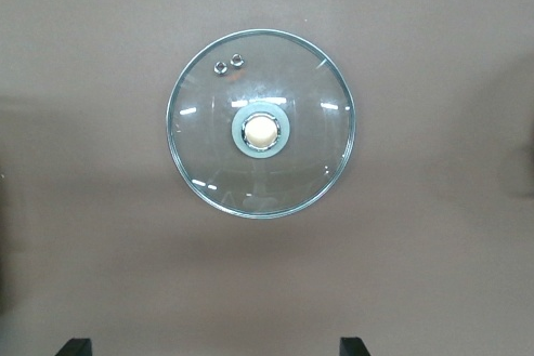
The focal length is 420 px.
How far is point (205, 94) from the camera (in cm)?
53.2
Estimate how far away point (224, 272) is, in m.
0.583
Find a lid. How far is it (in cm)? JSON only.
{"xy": [260, 119], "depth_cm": 51.9}
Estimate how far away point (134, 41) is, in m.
0.518
